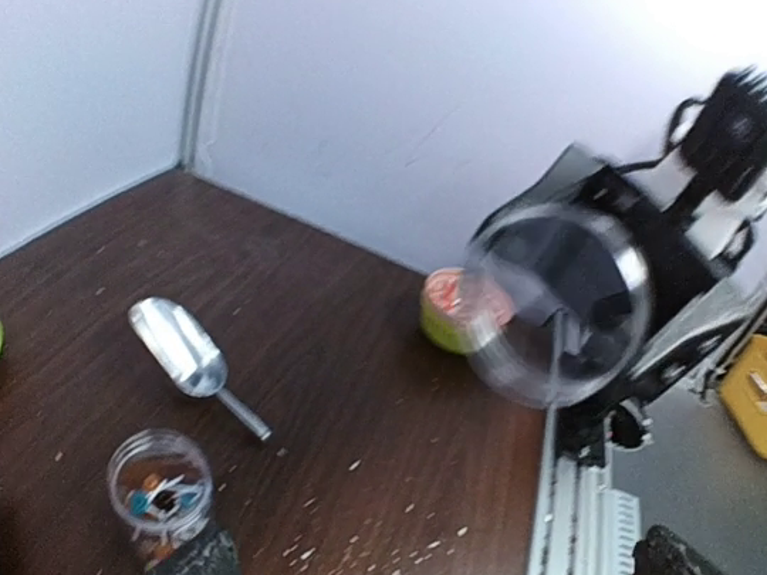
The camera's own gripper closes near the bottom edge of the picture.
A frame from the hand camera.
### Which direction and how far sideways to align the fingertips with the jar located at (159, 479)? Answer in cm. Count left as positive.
18.8

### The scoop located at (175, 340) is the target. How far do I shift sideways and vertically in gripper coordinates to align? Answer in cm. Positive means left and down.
(23.7, 9.7)

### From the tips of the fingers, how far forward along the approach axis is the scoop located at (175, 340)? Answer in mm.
281

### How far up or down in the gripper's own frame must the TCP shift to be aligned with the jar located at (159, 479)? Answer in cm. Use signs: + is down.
13.0

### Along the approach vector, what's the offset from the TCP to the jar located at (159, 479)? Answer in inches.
5.5

